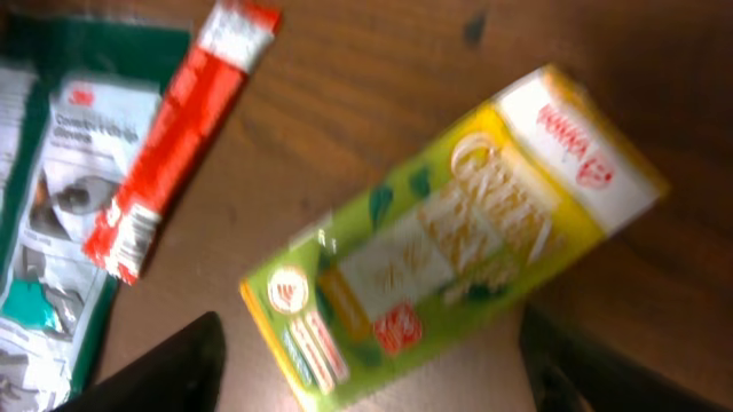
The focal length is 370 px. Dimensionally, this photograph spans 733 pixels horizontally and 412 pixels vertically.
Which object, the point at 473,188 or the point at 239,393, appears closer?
the point at 473,188

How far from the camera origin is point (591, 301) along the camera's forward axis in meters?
0.14

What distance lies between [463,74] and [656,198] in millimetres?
90

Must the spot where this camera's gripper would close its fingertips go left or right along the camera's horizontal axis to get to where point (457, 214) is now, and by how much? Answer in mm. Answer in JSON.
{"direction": "right", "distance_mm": 31}

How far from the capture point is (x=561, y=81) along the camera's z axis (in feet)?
0.39

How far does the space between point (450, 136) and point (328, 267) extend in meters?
0.06

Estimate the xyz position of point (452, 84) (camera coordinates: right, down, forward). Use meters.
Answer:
(0.040, -0.053, 0.164)

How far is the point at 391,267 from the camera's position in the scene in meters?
0.12

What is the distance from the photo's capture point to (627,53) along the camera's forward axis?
0.15m

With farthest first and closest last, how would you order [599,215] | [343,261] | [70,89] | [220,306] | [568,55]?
1. [70,89]
2. [220,306]
3. [568,55]
4. [343,261]
5. [599,215]

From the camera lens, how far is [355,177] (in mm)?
169

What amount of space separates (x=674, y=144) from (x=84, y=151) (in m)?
0.27

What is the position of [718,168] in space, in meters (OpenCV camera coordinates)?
(0.131, -0.013, 0.135)

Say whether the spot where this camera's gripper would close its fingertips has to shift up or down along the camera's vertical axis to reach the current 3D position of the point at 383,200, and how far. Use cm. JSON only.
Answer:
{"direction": "up", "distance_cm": 3.6}

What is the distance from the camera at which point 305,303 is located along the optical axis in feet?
0.42

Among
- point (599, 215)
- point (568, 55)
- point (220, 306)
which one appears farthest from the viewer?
point (220, 306)

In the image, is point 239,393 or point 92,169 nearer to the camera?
point 239,393

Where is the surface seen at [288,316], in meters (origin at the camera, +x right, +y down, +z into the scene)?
(-0.026, 0.039, 0.128)

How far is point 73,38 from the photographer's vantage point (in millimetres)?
219

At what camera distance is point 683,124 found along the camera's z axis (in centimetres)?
14.0

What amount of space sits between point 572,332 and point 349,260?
72mm

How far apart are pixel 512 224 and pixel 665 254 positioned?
69 millimetres

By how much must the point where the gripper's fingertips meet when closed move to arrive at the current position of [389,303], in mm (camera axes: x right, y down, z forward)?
(9, -2, 28)

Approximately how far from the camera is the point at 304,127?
0.18 meters

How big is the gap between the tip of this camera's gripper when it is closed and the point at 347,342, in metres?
0.03

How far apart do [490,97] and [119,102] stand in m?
0.19
